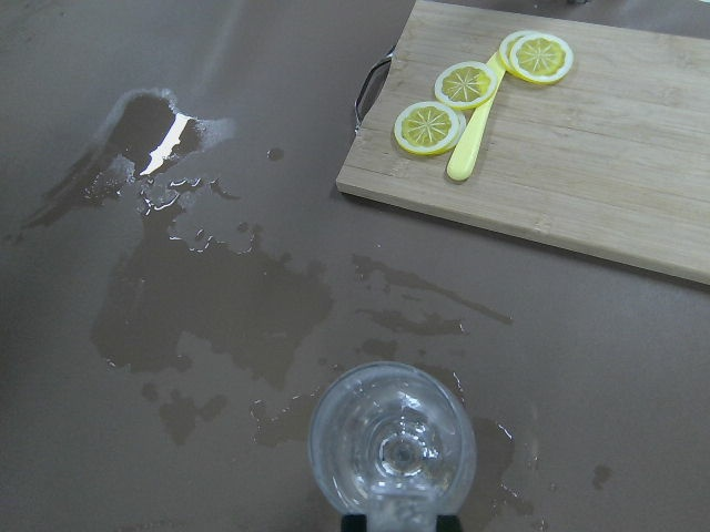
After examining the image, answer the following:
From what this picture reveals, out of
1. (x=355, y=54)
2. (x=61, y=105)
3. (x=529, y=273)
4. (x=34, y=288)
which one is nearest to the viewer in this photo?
(x=529, y=273)

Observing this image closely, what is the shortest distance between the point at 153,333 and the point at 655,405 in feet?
1.338

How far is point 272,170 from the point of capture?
0.509 m

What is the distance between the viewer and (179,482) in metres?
0.401

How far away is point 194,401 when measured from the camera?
0.425 meters

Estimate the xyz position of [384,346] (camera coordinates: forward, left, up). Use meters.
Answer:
(0.419, -0.023, -0.067)

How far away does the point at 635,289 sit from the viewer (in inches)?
15.94

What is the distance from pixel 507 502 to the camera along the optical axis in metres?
0.359

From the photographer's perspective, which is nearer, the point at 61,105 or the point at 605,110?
the point at 605,110

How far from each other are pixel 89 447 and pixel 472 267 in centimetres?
35.2

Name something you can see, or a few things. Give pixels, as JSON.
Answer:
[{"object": "glass", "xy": [392, 442]}]

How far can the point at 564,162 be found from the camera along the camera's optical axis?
441mm

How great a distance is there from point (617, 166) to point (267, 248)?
312 mm

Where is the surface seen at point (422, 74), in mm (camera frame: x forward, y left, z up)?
(504, -64, 186)

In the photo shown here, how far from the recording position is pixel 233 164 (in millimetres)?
520

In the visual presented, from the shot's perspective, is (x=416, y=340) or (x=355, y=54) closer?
(x=416, y=340)

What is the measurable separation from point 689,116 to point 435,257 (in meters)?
0.250

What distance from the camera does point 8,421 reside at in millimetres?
444
